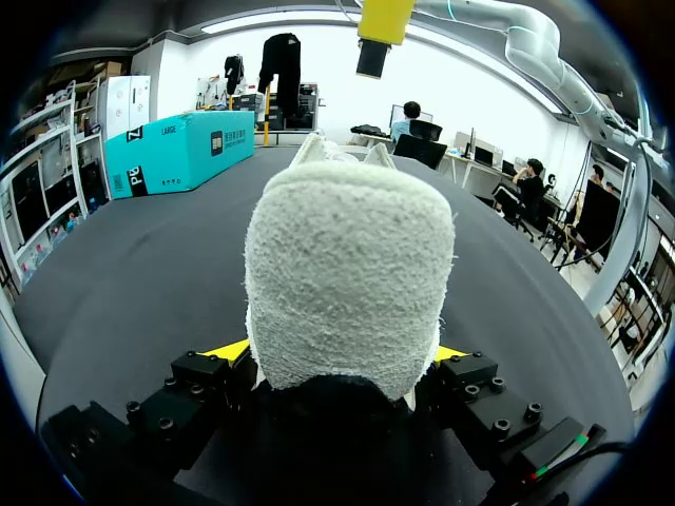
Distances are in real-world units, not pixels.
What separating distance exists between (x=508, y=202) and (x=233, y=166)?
3.607 meters

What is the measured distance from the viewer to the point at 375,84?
234.1cm

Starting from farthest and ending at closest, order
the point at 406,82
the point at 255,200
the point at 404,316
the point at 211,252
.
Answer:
the point at 406,82 > the point at 255,200 > the point at 211,252 > the point at 404,316

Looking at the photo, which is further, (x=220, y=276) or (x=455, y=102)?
(x=455, y=102)

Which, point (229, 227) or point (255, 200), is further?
point (255, 200)

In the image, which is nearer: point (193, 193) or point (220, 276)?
point (220, 276)

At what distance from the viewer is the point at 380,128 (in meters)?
2.694

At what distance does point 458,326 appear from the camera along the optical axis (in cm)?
15.5

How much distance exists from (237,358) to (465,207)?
49.7 cm

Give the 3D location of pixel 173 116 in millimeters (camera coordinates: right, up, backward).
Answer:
(-292, 256, -258)

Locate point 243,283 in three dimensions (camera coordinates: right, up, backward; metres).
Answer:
(-0.078, -0.021, -0.176)

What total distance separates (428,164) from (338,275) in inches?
82.53

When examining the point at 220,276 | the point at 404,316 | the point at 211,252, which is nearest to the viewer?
the point at 404,316

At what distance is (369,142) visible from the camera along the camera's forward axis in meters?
2.425

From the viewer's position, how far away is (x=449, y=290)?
19.1 centimetres

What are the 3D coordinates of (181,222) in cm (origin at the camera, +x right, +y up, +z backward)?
(-21.0, 4.9, -24.9)

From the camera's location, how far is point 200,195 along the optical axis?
0.333 m

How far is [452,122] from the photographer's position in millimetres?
2598

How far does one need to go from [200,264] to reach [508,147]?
4.548 m

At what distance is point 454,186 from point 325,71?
2.854 metres

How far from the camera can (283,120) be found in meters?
2.242

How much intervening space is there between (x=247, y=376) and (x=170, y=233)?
243mm

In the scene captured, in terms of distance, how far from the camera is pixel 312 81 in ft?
7.513
